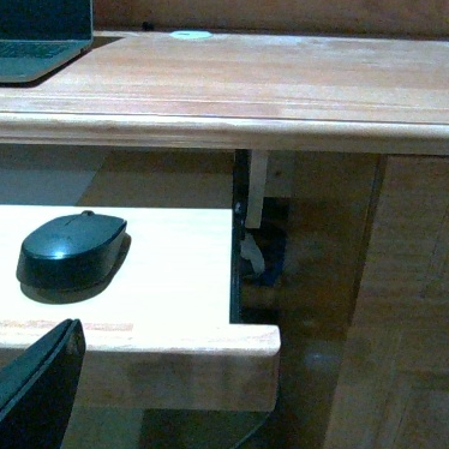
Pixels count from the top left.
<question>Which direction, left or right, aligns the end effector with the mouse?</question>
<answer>left</answer>
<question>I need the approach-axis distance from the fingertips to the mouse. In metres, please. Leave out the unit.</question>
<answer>0.171</answer>
